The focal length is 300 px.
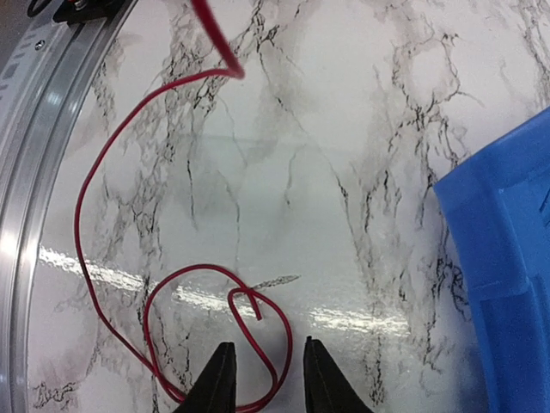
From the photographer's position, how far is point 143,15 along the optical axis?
163 mm

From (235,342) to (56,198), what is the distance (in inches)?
4.66

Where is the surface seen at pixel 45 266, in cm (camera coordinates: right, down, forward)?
(-11.6, 3.2, 12.2)

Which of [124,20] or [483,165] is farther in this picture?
[124,20]

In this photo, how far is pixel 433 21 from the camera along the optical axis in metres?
0.150

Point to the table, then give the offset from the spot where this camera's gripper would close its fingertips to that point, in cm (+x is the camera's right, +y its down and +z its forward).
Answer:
[387,129], offset (5.6, -8.7, 3.7)

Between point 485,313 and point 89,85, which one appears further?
point 89,85

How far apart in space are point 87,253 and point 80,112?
84 millimetres

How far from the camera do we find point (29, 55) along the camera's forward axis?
0.168 meters

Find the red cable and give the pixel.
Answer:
(79, 206)

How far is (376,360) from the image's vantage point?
105 millimetres

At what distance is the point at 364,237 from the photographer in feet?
0.389

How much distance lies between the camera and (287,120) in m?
0.134

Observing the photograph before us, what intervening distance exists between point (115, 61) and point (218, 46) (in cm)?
6.7

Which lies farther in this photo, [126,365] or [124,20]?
[124,20]

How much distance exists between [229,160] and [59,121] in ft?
0.377

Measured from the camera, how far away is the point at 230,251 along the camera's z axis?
12.0 cm

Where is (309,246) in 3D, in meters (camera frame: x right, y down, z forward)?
(0.017, 0.017, 0.119)

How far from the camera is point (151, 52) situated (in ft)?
0.498
